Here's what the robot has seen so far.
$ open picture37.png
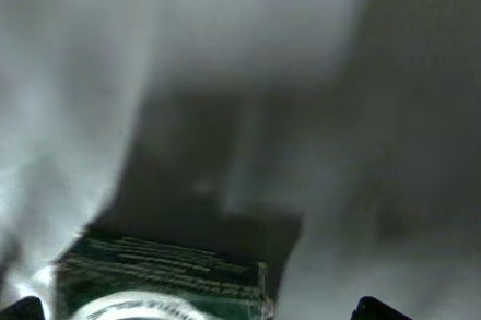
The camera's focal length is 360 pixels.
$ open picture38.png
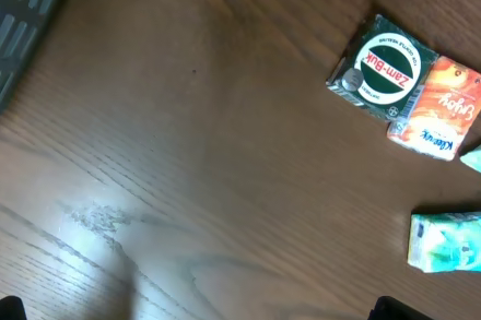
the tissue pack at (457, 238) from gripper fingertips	33 cm
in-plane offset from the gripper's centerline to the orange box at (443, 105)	20 cm to the right, then 1 cm up
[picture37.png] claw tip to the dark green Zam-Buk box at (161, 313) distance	1 cm
